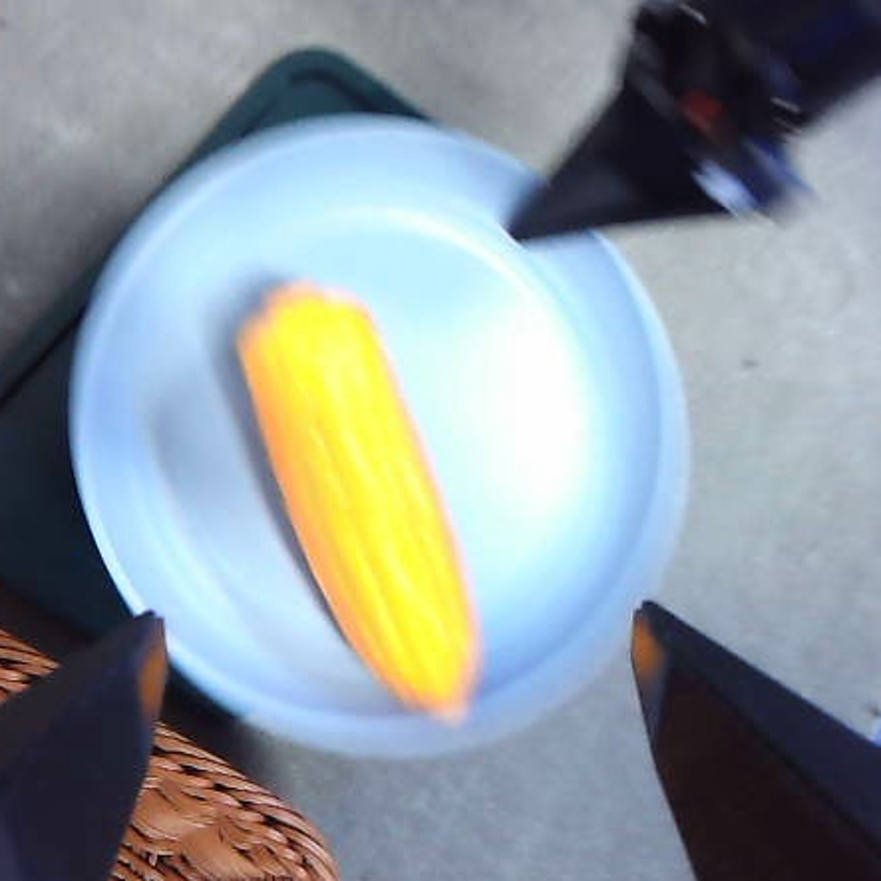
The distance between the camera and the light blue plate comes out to 366 millimetres.
